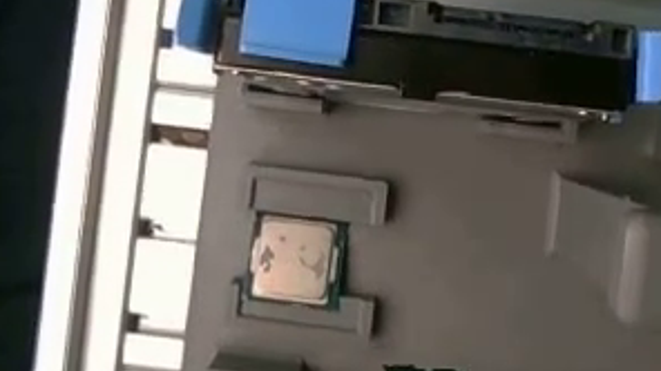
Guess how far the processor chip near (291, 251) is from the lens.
13.8in
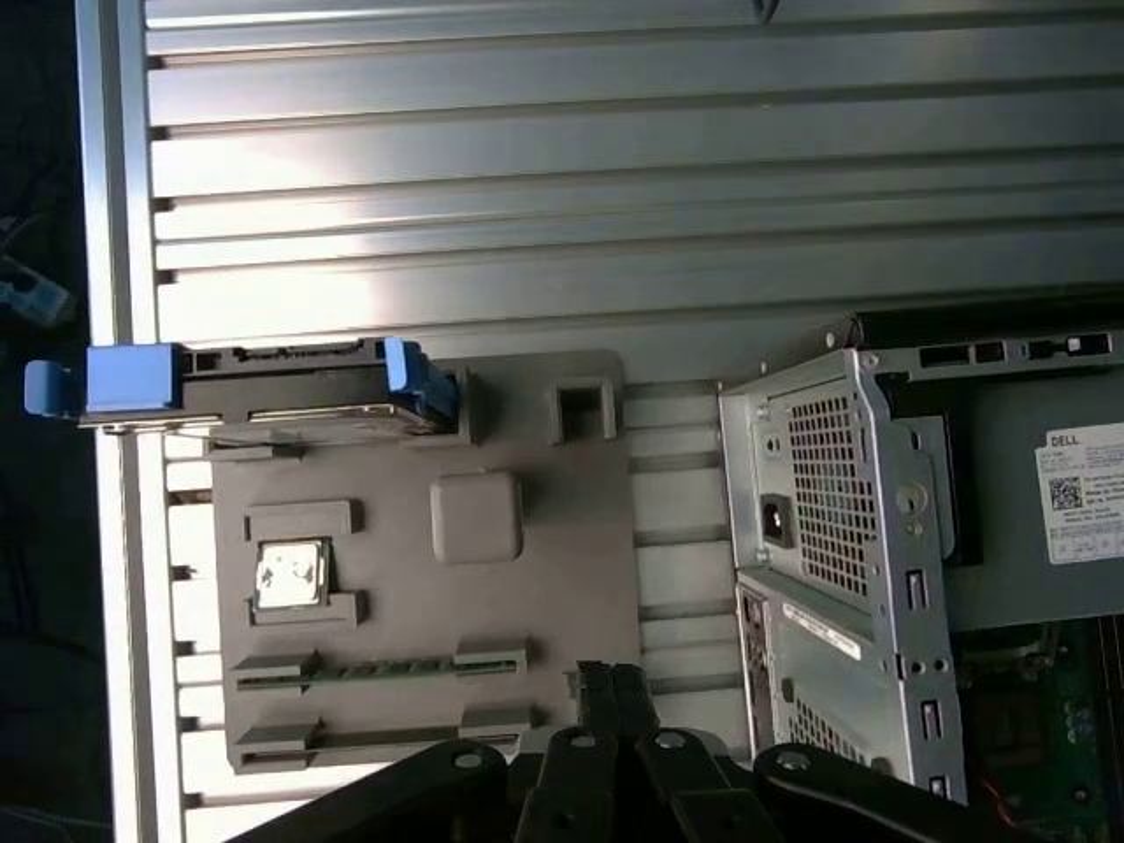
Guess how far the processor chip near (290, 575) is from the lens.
13.8in
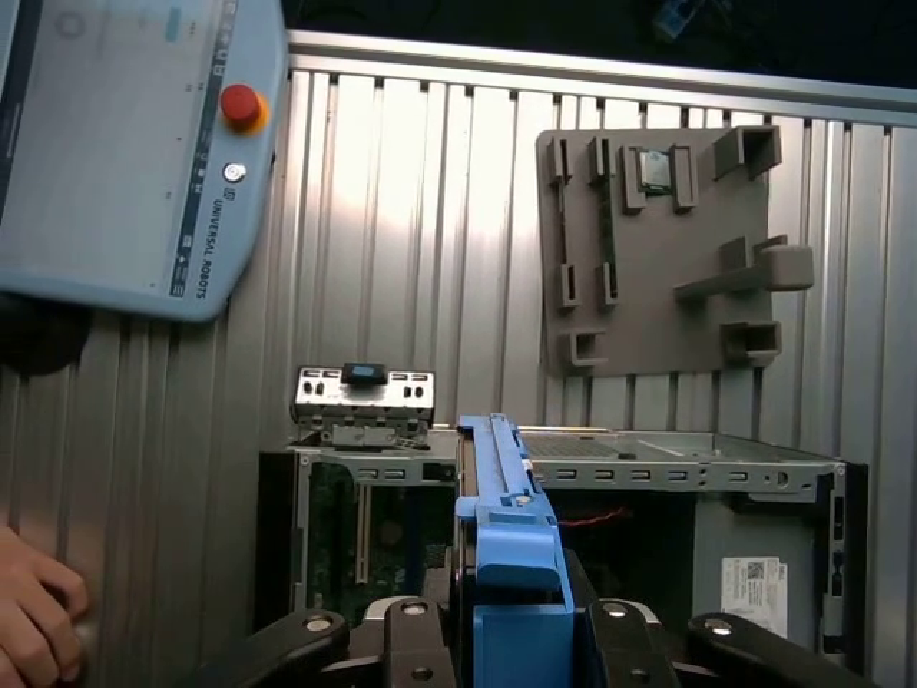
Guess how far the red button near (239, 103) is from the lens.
17.1in
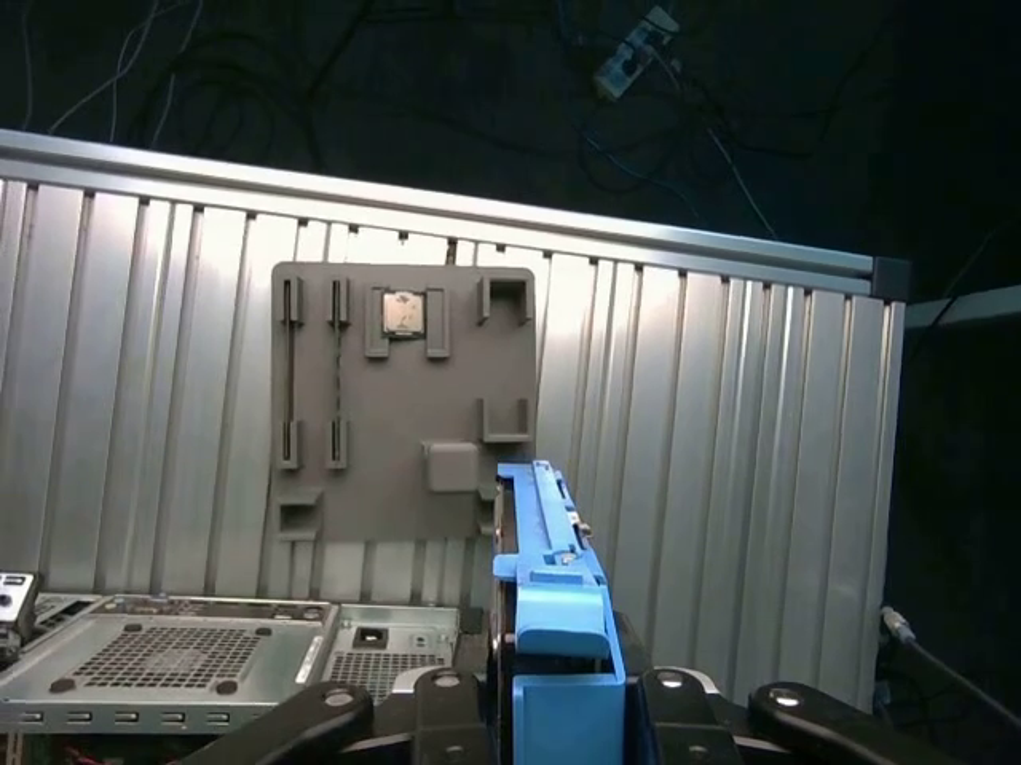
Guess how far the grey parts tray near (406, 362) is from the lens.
19.6in
